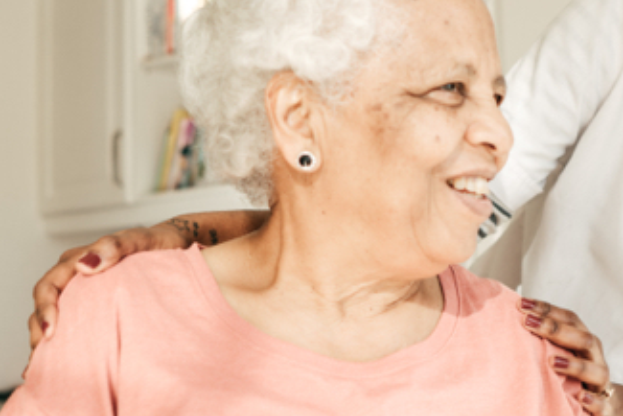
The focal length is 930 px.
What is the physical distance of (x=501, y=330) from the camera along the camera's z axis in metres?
1.01

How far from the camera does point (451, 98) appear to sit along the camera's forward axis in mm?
936

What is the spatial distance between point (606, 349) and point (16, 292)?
3304 millimetres

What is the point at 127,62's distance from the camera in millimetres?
3733

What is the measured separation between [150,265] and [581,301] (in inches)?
23.5

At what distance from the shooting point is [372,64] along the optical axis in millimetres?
923

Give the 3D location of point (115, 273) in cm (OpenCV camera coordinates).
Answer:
(-19, 6, 94)

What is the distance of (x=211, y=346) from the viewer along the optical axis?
91 cm

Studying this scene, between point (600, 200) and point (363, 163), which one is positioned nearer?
point (363, 163)

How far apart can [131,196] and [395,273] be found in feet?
9.38

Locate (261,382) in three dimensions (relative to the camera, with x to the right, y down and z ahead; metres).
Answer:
(-0.04, 0.16, 0.89)

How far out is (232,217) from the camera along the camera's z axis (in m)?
1.12

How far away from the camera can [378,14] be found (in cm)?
93

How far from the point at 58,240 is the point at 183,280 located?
339 cm

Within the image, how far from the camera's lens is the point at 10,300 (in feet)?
13.4

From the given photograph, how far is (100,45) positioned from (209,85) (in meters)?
2.95

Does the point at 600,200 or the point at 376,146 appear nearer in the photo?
the point at 376,146

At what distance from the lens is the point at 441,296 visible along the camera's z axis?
1053mm

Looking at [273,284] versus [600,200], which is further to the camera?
[600,200]

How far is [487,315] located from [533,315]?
52 millimetres

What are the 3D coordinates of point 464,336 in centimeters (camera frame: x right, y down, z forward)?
(17, 14, 99)
